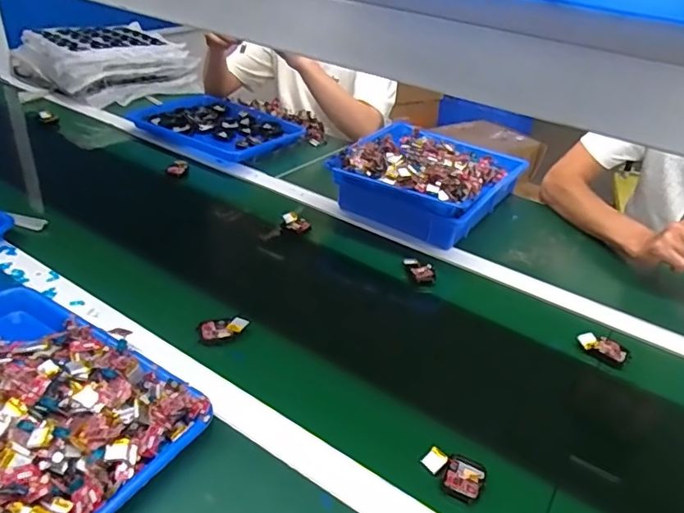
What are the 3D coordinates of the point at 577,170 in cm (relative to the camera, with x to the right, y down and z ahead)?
(43.3, -15.9, 96.2)

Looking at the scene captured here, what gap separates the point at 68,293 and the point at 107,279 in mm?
229

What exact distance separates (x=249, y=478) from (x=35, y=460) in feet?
0.593

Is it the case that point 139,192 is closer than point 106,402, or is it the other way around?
point 106,402

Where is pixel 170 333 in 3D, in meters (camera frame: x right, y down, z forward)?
(-0.330, 0.147, 1.007)

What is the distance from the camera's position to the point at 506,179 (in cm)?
95.1

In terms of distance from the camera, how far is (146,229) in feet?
5.077

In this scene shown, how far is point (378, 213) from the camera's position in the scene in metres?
0.870

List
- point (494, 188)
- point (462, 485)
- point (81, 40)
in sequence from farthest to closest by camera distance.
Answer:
point (81, 40), point (494, 188), point (462, 485)

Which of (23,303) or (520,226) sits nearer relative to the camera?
(23,303)

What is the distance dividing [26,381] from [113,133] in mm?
940

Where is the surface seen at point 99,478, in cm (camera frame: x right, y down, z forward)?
(-20.1, 18.4, 43.6)

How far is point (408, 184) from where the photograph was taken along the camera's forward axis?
2.612ft

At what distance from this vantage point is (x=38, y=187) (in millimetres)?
1444

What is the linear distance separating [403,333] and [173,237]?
811 mm

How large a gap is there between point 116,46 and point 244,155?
1.633 ft

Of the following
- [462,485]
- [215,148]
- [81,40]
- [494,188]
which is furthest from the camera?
[81,40]

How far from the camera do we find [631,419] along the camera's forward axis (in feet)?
3.519

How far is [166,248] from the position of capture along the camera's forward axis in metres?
1.595

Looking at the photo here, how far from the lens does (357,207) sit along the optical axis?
2.904 ft

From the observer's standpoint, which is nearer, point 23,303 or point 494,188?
point 23,303

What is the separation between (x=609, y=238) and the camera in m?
0.875

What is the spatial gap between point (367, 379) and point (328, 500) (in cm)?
71.8
